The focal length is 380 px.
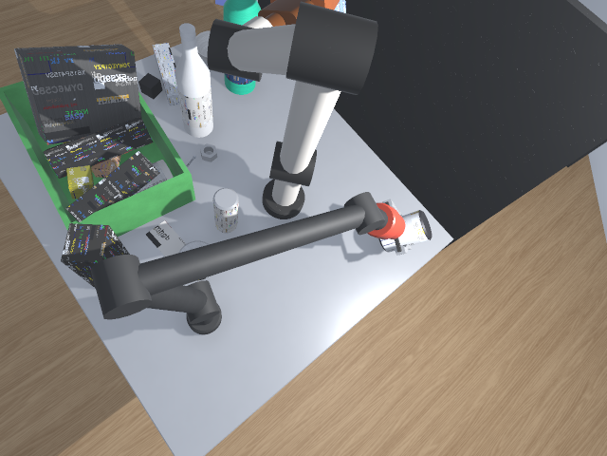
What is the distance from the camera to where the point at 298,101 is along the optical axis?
0.522m

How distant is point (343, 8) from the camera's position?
82.3cm

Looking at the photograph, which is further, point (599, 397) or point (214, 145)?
point (599, 397)

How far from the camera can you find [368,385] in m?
1.737

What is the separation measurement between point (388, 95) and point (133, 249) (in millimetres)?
725

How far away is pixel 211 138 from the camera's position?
1.017m

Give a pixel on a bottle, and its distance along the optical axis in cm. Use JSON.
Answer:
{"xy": [193, 86], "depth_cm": 84.5}

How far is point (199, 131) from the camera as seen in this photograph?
3.245 ft

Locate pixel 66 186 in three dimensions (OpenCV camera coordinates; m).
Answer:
(-0.550, -0.096, 0.895)

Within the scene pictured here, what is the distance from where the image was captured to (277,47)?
0.480 m

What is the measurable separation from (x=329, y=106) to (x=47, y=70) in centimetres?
56.7

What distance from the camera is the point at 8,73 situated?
203.8 centimetres

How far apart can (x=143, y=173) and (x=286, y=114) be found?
46.4 centimetres

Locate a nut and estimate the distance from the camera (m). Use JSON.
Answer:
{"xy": [211, 156], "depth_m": 0.972}

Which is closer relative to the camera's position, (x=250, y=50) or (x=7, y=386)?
(x=250, y=50)

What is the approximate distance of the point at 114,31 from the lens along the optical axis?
7.443 feet

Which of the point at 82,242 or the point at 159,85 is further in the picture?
the point at 159,85

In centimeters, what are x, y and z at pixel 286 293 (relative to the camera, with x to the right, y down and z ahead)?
(-3.8, 15.0, 89.0)

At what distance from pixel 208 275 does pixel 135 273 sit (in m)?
0.093

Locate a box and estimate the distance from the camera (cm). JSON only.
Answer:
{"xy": [89, 248], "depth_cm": 66.3}
